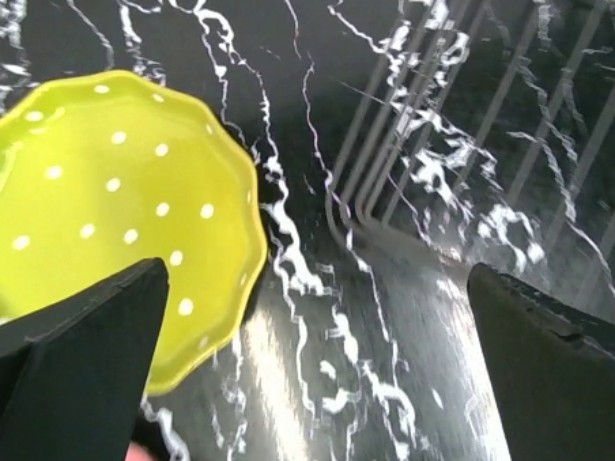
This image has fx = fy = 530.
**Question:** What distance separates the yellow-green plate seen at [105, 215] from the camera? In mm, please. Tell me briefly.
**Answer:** Maybe 335 millimetres.

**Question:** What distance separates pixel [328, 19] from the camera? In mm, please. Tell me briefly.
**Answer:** Maybe 328 millimetres.

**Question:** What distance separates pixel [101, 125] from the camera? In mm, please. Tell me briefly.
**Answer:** Maybe 333 millimetres.

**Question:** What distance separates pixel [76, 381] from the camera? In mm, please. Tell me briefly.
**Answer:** Maybe 99 millimetres.

